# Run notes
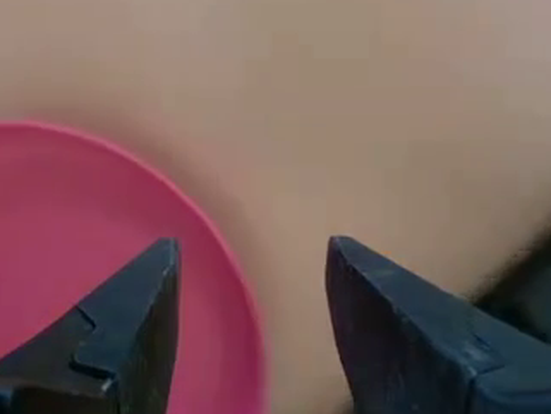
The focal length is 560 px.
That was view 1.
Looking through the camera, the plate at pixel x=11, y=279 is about 31.6 centimetres away.
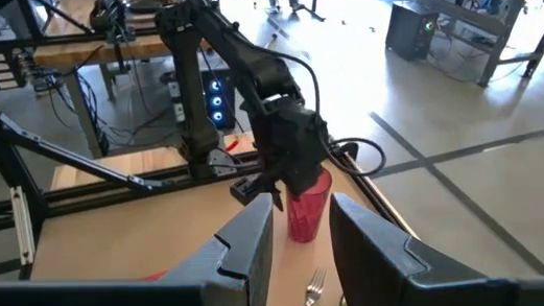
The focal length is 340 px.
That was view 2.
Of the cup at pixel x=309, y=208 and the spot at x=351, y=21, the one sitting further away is the spot at x=351, y=21.
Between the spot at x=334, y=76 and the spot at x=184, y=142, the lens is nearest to the spot at x=184, y=142.
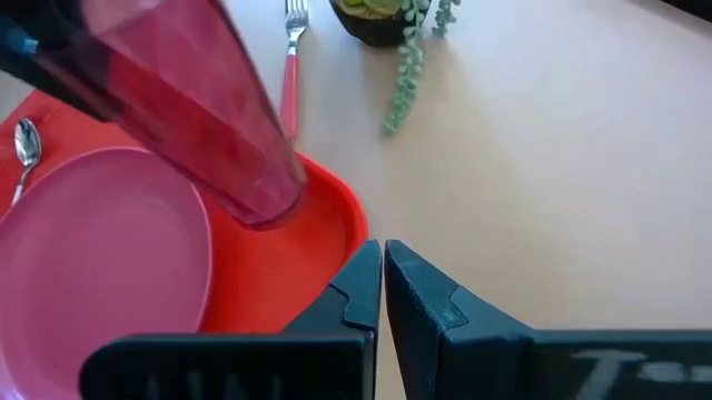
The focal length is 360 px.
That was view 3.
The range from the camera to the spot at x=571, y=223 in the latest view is 29.4 centimetres.
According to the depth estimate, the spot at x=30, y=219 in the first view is 30.5 centimetres from the camera.
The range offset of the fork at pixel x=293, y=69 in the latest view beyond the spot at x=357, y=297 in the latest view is 31.4 centimetres.
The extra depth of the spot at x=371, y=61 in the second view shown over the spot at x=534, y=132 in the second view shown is 122.3 centimetres.
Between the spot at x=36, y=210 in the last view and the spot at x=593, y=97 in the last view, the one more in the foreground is the spot at x=593, y=97 in the last view.
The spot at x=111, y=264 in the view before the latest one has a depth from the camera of 69.3 centimetres.
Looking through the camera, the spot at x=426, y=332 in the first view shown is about 7.4 centimetres away.
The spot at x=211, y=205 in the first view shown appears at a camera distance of 30.3 centimetres.
